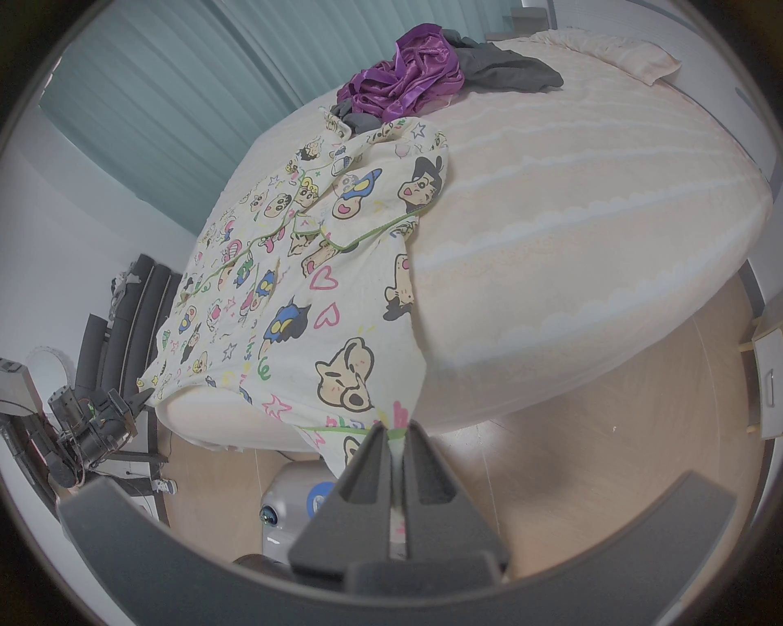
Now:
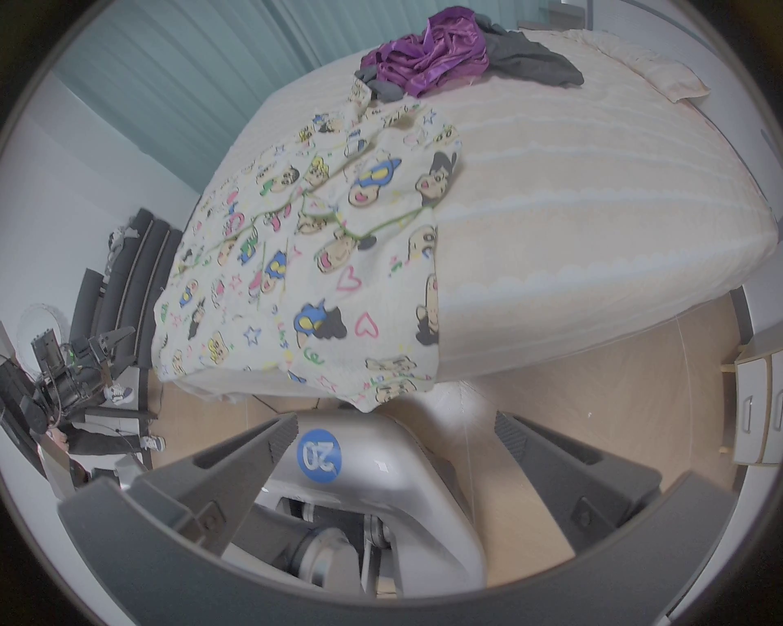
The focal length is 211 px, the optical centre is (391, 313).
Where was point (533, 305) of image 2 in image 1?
[550, 352]
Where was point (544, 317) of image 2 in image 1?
[564, 363]
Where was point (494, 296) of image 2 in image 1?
[505, 350]
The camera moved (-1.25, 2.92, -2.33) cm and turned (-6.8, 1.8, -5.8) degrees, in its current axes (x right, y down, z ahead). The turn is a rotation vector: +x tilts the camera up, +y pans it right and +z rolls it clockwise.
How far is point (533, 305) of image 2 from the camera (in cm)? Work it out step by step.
Same point in image 1: (550, 352)
Lens distortion: too large to triangulate
Estimated depth ≈ 15.1 cm
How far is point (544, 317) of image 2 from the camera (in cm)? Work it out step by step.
Same point in image 1: (564, 363)
Lens distortion: too large to triangulate
Estimated depth ≈ 15.4 cm
